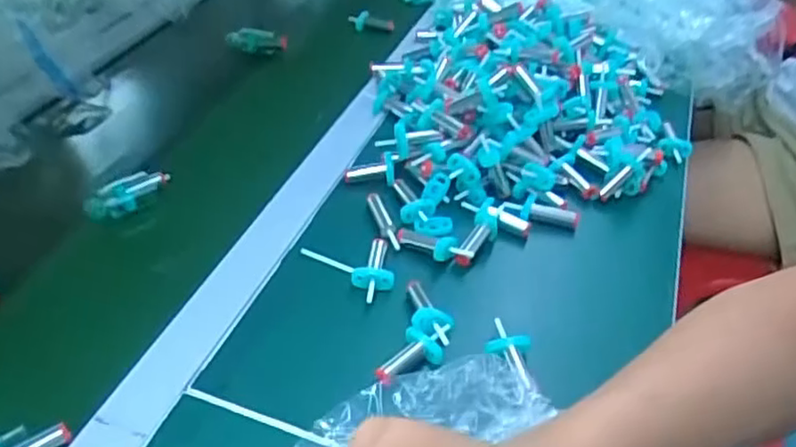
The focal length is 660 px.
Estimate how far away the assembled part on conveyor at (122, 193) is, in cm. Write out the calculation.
Endpoints: (85, 212), (171, 177)
Physical size ≈ 8.0 cm
Size in the image = √((171 − 85)² + (212 − 177)²) = 93 px
Distance from the camera = focal length × physical size ÷ size in the image = 660 × 8.0 ÷ 93 = 56.8 cm
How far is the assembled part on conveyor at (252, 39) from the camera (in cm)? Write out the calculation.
Endpoints: (225, 37), (287, 46)
Physical size ≈ 7.4 cm
Size in the image = √((287 − 225)² + (46 − 37)²) = 63 px
Distance from the camera = focal length × physical size ÷ size in the image = 660 × 7.4 ÷ 63 = 77.5 cm
